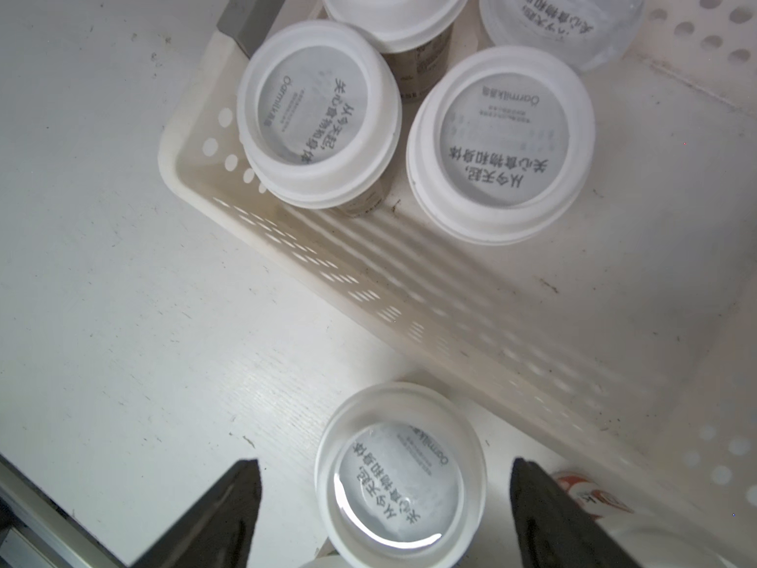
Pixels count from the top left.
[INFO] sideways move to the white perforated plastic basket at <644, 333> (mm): right 151
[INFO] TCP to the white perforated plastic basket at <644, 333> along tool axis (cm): 9.8
